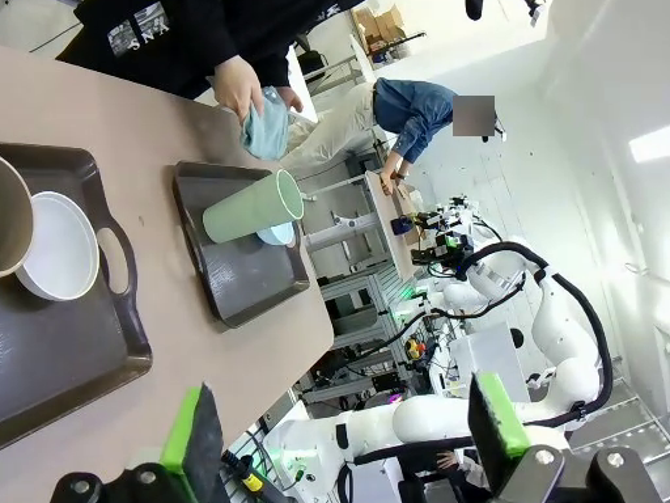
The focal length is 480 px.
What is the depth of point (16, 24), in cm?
131.2
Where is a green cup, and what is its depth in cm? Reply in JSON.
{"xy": [266, 203], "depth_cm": 72.7}
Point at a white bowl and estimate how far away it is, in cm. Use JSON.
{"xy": [59, 271], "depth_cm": 42.7}
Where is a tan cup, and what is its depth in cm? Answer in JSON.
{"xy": [1, 202], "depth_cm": 26.7}
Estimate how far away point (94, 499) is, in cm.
7.7
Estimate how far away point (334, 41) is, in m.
4.440
